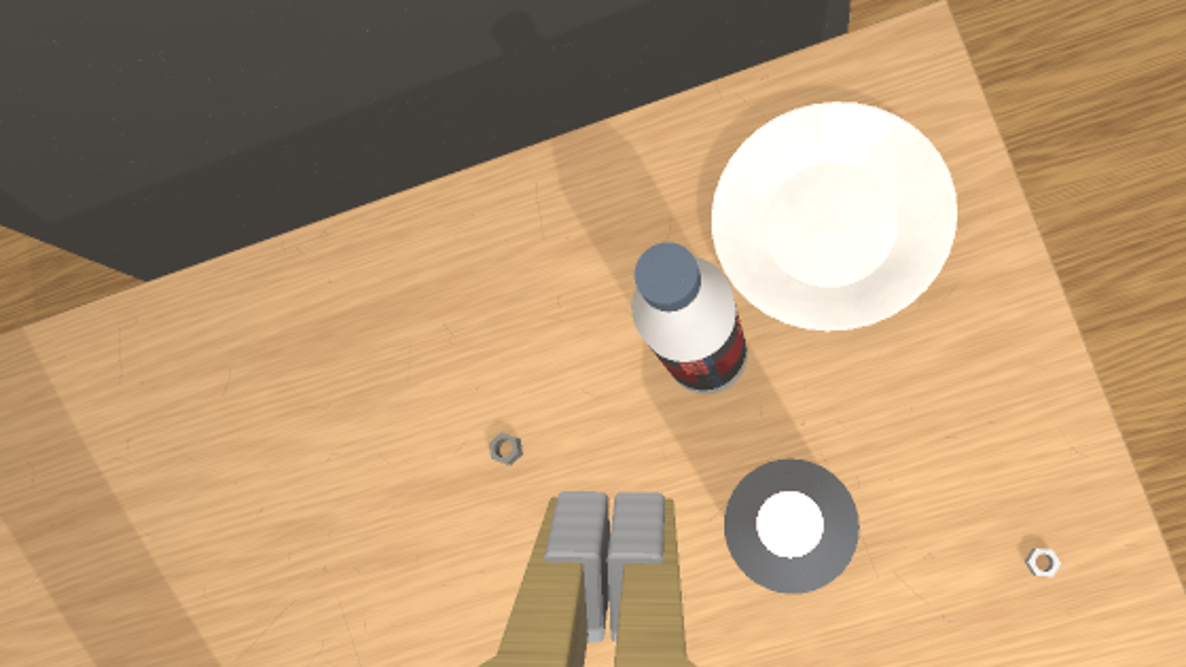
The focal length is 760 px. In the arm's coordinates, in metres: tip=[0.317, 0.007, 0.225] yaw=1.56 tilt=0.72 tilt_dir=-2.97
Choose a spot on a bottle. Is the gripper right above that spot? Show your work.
Bottle: at (791, 526)
Going straight down, the gripper lands at: (739, 535)
Error right in the image ≈ 0.026 m
Error up in the image ≈ 0.004 m
Image right, in the arm's axes = (cos(yaw), sin(yaw)) = (cos(1.56), sin(1.56)) = (0.011, 1.000)
Image up, in the arm's axes = (-sin(yaw), cos(yaw)) = (-1.000, 0.011)
Move = error right * image right + error up * image up = 0.026 * (0.011, 1.000) + 0.004 * (-1.000, 0.011) = (-0.004, 0.026) m
Goal = tip + move = (0.317, 0.007) + (-0.004, 0.026) = (0.313, 0.033) m
Length of the move = sqrt((-0.004)^2 + 0.026^2) = 0.026 m
Lined up (within 0.02 m)? 0.026 >= 0.02, so no
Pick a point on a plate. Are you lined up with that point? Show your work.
Plate: at (833, 217)
Going straight down, the gripper lands at: (739, 535)
Error right in the image ≈ 0.055 m
Error up in the image ≈ 0.213 m
Image right, in the arm's axes = (cos(yaw), sin(yaw)) = (cos(1.56), sin(1.56)) = (0.011, 1.000)
Image up, in the arm's axes = (-sin(yaw), cos(yaw)) = (-1.000, 0.011)
Move = error right * image right + error up * image up = 0.055 * (0.011, 1.000) + 0.213 * (-1.000, 0.011) = (-0.212, 0.057) m
Goal = tip + move = (0.317, 0.007) + (-0.212, 0.057) = (0.105, 0.064) m
Length of the move = sqrt((-0.212)^2 + 0.057^2) = 0.220 m
Lined up (within 0.02 m)? 0.220 >= 0.02, so no
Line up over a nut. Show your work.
Nut: at (1051, 562)
Going straight down, the gripper lands at: (739, 535)
Error right in the image ≈ 0.180 m
Error up in the image ≈ -0.014 m
Image right, in the arm's axes = (cos(yaw), sin(yaw)) = (cos(1.56), sin(1.56)) = (0.011, 1.000)
Image up, in the arm's axes = (-sin(yaw), cos(yaw)) = (-1.000, 0.011)
Move = error right * image right + error up * image up = 0.180 * (0.011, 1.000) + (-0.014) * (-1.000, 0.011) = (0.016, 0.180) m
Goal = tip + move = (0.317, 0.007) + (0.016, 0.180) = (0.333, 0.187) m
Length of the move = sqrt(0.016^2 + 0.180^2) = 0.181 m
Lined up already (within 0.02 m)? 0.181 >= 0.02, so no
